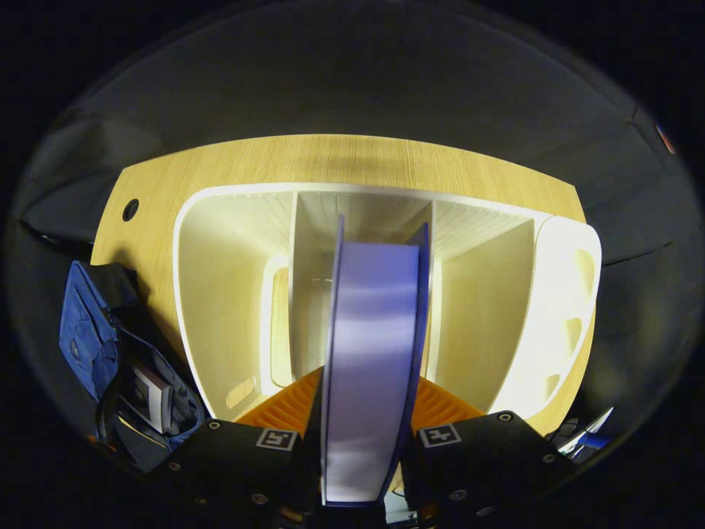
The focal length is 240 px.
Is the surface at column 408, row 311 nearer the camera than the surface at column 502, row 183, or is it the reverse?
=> surface at column 408, row 311
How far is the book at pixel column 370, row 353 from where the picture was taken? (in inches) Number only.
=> 3.8
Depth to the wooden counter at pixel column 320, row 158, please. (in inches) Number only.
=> 12.5
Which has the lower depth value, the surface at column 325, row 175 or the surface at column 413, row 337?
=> surface at column 413, row 337
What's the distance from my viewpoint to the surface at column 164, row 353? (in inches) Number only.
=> 10.1
